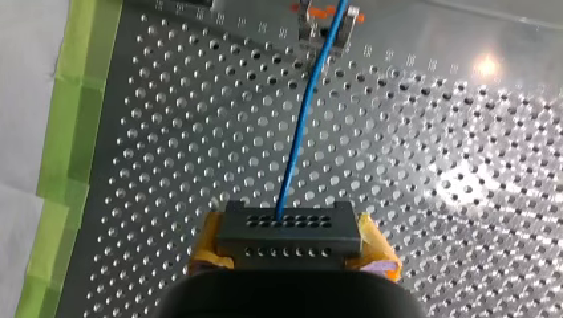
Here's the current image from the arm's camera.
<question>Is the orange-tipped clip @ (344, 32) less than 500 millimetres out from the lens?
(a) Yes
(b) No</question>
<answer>(a) Yes</answer>
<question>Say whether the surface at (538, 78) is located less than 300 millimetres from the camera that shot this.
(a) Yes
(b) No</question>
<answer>(b) No</answer>
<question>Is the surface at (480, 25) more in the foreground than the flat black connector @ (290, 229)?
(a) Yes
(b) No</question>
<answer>(b) No</answer>
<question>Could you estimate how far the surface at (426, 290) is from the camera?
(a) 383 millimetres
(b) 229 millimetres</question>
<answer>(a) 383 millimetres</answer>
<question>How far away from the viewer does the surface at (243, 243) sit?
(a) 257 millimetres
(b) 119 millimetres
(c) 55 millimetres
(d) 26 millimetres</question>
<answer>(b) 119 millimetres</answer>
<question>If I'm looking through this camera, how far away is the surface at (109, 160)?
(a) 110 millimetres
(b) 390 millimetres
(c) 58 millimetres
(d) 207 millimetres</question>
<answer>(b) 390 millimetres</answer>
